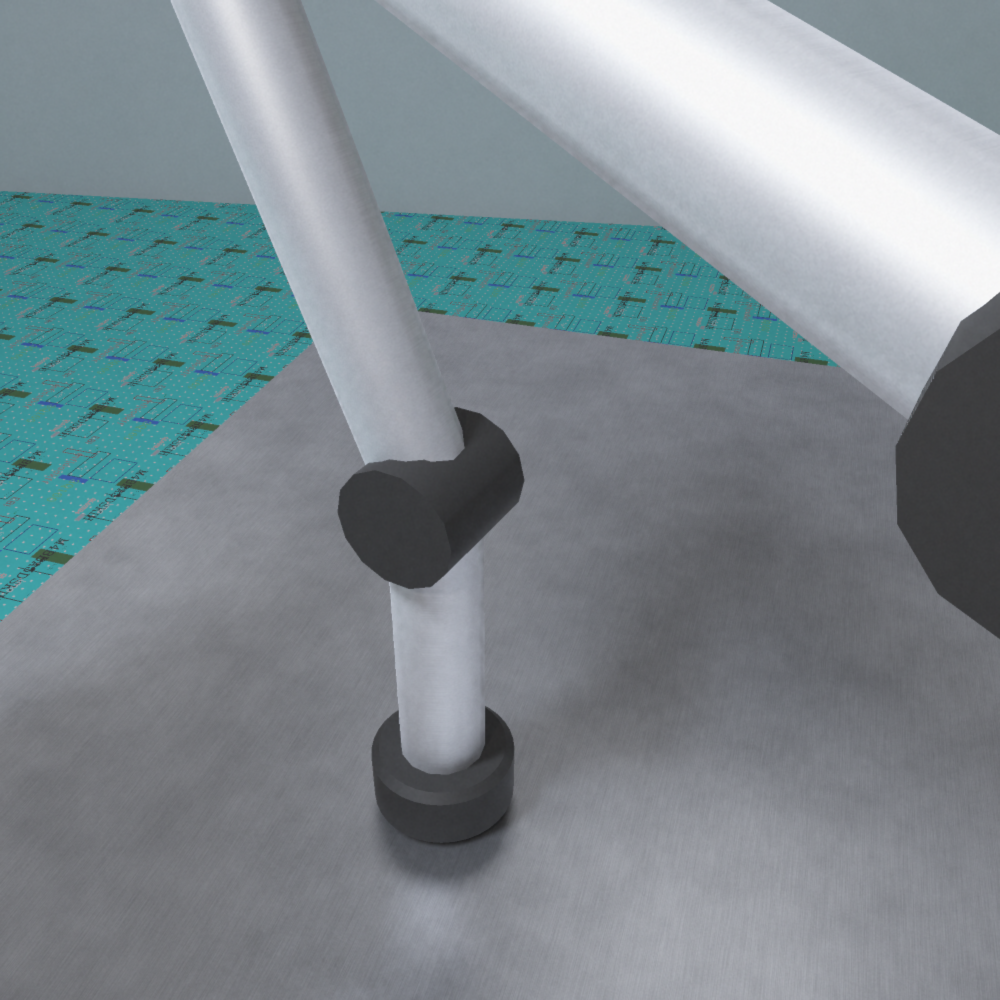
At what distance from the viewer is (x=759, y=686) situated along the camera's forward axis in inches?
22.58

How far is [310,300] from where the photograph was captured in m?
0.365

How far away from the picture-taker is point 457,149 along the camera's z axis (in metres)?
3.571

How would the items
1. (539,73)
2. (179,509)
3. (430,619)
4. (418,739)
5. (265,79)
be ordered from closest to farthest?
(539,73) → (265,79) → (430,619) → (418,739) → (179,509)

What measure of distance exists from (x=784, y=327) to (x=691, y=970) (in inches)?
104.15

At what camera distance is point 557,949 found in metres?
0.438

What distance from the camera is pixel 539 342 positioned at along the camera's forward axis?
3.148 ft

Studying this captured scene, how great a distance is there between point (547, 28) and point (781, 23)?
42mm

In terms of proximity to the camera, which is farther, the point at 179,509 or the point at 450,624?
the point at 179,509

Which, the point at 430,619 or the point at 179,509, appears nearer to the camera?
the point at 430,619

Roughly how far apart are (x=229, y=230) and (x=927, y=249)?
3.677 metres

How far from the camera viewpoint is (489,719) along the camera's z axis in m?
0.504

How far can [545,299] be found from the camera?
303.9 centimetres

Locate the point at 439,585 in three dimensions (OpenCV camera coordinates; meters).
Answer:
(-0.025, 0.035, 0.411)

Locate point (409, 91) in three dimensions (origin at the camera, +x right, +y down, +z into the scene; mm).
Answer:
(-315, -1423, 3486)

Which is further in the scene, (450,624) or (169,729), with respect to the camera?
(169,729)

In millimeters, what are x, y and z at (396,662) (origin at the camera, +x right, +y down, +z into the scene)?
(-47, 73, 451)

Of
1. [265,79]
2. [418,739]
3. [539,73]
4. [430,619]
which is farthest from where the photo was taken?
[418,739]

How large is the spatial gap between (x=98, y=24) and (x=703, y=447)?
139.64 inches

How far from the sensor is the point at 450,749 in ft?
1.527

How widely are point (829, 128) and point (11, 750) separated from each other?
525mm

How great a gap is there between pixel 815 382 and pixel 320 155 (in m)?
0.646

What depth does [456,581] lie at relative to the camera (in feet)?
1.355
